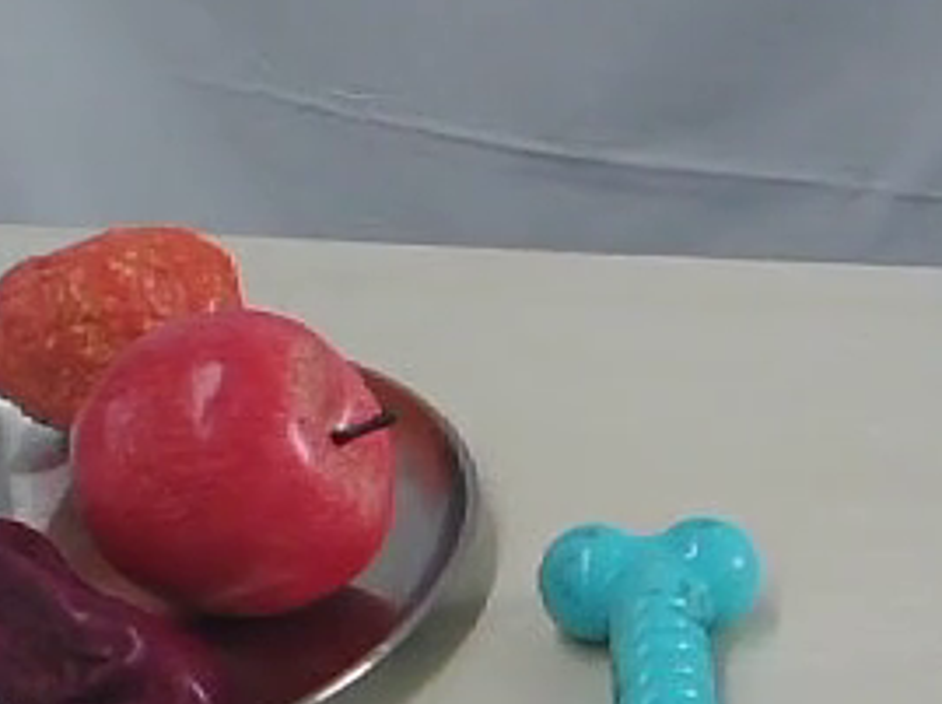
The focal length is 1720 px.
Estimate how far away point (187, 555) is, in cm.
43.6
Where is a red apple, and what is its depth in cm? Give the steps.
Position in the image: (232, 443)
Edge pixels: (71, 462), (390, 462)
Size in the image = 390 − 71 = 319 px
Real size ≈ 8.1 cm
Distance from the camera = focal length × real size / size in the image = 1720 × 8.1 / 319 = 43.7 cm
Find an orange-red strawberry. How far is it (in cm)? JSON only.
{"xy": [61, 316], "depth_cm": 51.8}
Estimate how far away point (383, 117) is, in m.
1.072
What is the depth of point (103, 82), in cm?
107.6
